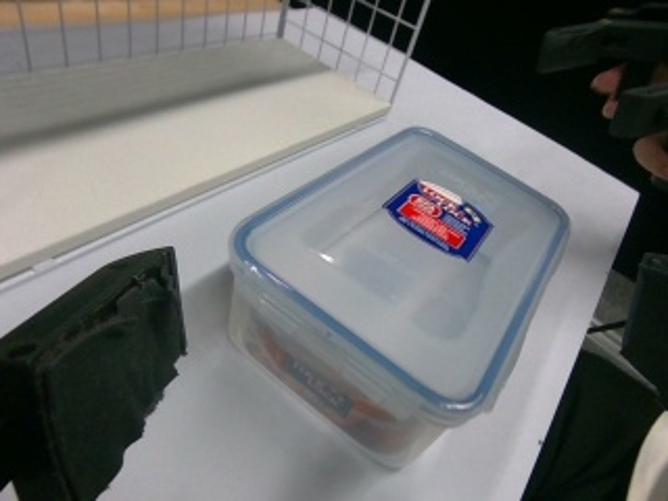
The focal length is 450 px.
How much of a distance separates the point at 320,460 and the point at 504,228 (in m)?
0.15

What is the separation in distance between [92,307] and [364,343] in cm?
11.4

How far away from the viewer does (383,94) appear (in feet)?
1.64

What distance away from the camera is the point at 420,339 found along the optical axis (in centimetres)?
17.6

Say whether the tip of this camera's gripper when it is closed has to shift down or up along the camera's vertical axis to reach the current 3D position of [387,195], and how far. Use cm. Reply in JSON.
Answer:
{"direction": "up", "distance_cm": 3.7}

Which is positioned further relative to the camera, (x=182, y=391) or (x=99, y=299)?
(x=182, y=391)

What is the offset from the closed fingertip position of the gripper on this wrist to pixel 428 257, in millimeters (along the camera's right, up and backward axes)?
(28, 4, -98)

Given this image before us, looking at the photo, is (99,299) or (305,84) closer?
(99,299)

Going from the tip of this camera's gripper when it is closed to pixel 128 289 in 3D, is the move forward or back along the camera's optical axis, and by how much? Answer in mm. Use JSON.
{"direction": "back", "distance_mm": 38}

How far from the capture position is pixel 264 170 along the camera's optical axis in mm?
337

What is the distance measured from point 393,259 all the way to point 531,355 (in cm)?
13.5

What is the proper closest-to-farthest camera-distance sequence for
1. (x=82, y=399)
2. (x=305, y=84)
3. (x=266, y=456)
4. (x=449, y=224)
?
(x=82, y=399), (x=266, y=456), (x=449, y=224), (x=305, y=84)

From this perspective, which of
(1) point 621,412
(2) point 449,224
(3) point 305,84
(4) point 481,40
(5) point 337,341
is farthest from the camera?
(4) point 481,40

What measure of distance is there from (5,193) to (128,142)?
0.258ft

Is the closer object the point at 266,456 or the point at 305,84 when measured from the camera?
the point at 266,456

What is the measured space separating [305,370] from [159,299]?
124 millimetres

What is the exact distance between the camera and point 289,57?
0.47 metres

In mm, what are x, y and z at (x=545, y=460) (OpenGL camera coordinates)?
(152, -151, -315)

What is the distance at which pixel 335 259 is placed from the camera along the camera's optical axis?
195 mm

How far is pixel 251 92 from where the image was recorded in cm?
39.1

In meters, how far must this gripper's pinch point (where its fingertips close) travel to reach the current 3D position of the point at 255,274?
0.08

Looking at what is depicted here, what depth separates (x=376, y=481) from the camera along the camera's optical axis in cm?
19.9

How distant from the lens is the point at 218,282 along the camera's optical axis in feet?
0.84

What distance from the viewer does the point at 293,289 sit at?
7.02 inches

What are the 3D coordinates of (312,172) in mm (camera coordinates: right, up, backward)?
(-17, 61, -357)

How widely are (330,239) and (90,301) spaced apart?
140 mm

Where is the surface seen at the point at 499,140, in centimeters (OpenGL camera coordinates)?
(18.6, 12.3, -49.7)
